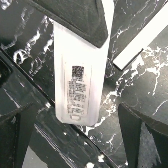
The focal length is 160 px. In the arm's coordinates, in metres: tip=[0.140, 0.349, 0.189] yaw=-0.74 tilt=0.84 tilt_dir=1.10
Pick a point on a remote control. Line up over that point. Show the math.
Remote control: pixel (78, 89)
Where the gripper would land: (77, 104)
Error right in the picture ≈ 0.003 m
Error up in the picture ≈ 0.016 m
Picture right, in the arm's axes = (cos(yaw), sin(yaw)) = (cos(-0.74), sin(-0.74)) = (0.738, -0.674)
Picture up, in the arm's axes = (-sin(yaw), cos(yaw)) = (0.674, 0.738)
Move = error right × picture right + error up × picture up = 0.003 × (0.738, -0.674) + 0.016 × (0.674, 0.738) = (0.013, 0.010) m
New position = tip + move = (0.140, 0.349) + (0.013, 0.010) = (0.153, 0.359) m
Length of the move = √(0.013² + 0.010²) = 0.016 m
Lined up before the move (within 0.02 m)? 0.016 < 0.02, so yes
